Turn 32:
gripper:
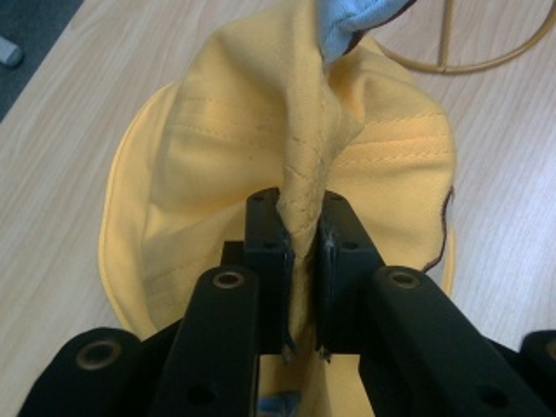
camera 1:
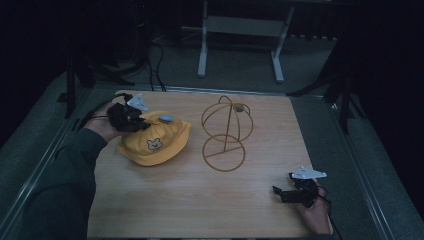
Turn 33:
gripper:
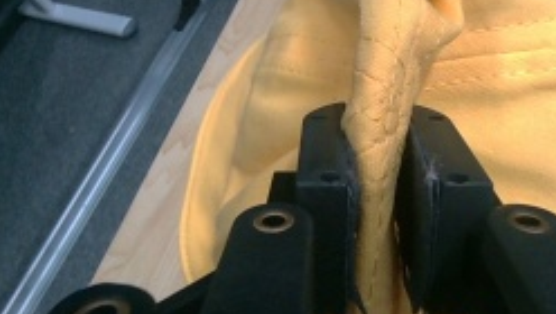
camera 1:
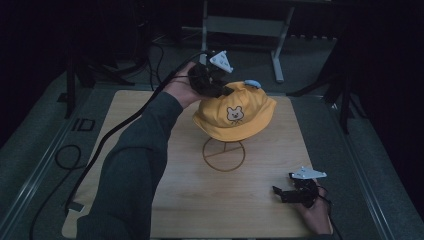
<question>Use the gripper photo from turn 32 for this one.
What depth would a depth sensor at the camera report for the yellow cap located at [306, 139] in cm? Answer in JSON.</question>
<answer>{"answer_cm": 8.9}</answer>
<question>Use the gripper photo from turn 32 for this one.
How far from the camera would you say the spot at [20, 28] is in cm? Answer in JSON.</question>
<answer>{"answer_cm": 116.4}</answer>
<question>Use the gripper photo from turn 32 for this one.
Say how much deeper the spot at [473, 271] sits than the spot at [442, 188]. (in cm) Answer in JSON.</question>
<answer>{"answer_cm": 12.5}</answer>
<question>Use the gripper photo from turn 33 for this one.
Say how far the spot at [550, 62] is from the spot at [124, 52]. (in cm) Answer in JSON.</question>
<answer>{"answer_cm": 151.5}</answer>
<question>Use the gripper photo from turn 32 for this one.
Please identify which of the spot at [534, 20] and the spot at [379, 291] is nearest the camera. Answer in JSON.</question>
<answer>{"answer": "spot at [379, 291]"}</answer>
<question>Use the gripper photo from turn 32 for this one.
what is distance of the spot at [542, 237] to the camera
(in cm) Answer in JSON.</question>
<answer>{"answer_cm": 25.5}</answer>
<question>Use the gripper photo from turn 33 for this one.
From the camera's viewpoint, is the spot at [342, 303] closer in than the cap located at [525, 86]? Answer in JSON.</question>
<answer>{"answer": true}</answer>
